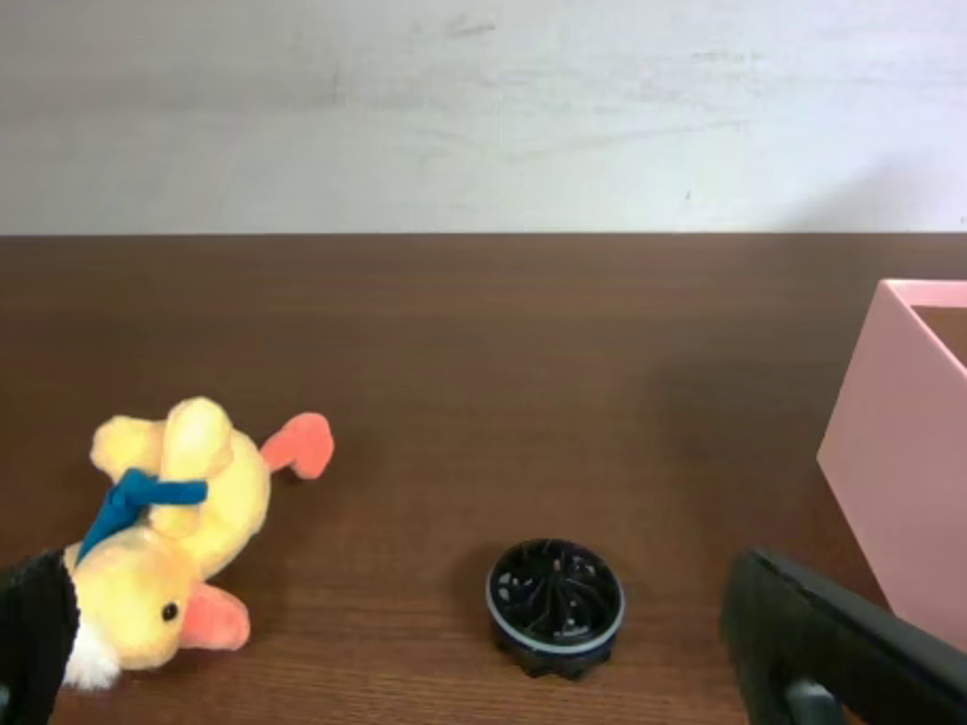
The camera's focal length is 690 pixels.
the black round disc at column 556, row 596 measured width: 5.1 centimeters.
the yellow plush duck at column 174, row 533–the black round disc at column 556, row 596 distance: 15.0 centimeters.
